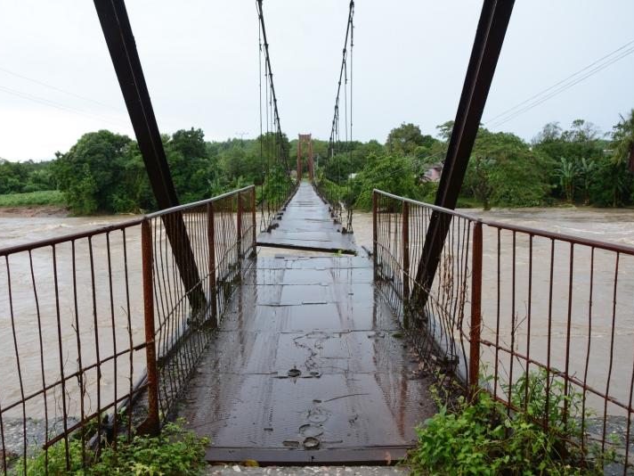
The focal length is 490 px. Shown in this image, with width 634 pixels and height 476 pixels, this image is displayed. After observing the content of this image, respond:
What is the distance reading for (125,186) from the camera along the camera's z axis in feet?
89.2

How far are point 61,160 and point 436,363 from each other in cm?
2827

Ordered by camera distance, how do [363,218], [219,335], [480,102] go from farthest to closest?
[363,218] → [219,335] → [480,102]

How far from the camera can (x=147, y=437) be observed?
178 cm

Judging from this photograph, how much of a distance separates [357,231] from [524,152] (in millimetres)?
12372

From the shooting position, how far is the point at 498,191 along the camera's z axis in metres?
26.9

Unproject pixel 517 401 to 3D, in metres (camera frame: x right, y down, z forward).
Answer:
(0.76, 0.62, 1.88)

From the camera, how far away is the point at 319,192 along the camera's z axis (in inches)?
855

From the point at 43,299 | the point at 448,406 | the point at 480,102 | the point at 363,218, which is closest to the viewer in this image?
the point at 448,406

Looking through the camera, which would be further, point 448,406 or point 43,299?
point 43,299

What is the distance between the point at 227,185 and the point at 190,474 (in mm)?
27305

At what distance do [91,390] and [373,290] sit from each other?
11.5 feet

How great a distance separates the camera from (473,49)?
2.45m

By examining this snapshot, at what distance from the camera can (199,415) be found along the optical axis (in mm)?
1996

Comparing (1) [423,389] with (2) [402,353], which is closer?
(1) [423,389]

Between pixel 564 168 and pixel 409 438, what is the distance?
31.5 meters

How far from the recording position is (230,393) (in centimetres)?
220

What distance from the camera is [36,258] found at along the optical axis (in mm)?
14637

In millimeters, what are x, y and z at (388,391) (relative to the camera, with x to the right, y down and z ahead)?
(323, 694, 2216)

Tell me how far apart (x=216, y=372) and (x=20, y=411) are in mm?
3588

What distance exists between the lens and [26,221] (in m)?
27.9

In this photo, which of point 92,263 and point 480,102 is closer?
point 92,263

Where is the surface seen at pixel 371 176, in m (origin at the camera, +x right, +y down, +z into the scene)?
(2.52, -2.85, 22.62)
